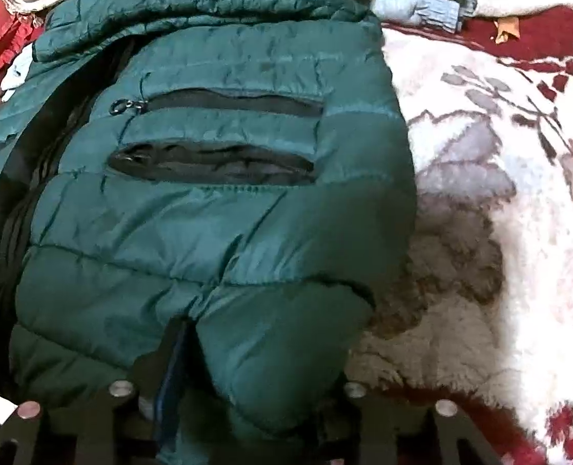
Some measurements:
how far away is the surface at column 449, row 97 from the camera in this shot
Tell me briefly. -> About 7 inches from the camera.
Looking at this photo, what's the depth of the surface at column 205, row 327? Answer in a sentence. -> I'd say 4 inches.
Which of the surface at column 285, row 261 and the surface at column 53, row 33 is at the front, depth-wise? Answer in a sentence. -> The surface at column 285, row 261 is the nearer one.
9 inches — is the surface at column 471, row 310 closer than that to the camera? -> yes
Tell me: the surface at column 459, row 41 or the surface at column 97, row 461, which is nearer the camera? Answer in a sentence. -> That would be the surface at column 97, row 461.
